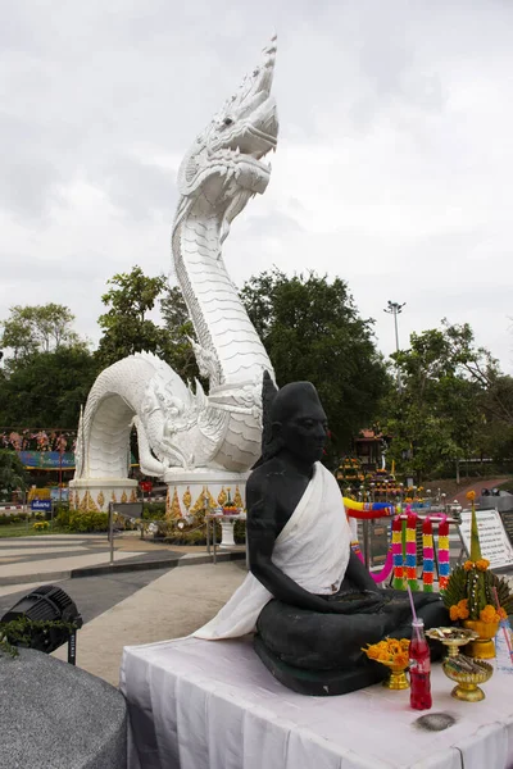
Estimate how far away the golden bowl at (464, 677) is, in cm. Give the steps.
Endpoints: (443, 672), (492, 672)
True size ≈ 17.5 cm
Size in the image = 492 - 443 = 49 px
Focal length ≈ 610 px
Depth = focal length × true size / size in the image = 610 × 17.5 / 49 = 217.9 cm
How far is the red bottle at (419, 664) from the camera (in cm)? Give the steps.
Endpoints: (419, 618), (421, 711)
True size ≈ 31.8 cm
Size in the image = √((421 - 419)² + (711 - 618)²) = 93 px
Depth = focal length × true size / size in the image = 610 × 31.8 / 93 = 208.6 cm
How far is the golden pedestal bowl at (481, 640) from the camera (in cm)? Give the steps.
Endpoints: (480, 619), (480, 659)
True size ≈ 17.0 cm
Size in the image = 659 - 619 = 40 px
Depth = focal length × true size / size in the image = 610 × 17.0 / 40 = 259.2 cm
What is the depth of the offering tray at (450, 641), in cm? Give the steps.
Endpoints: (425, 635), (476, 635)
True size ≈ 19.9 cm
Size in the image = 476 - 425 = 51 px
Depth = focal length × true size / size in the image = 610 × 19.9 / 51 = 238.0 cm
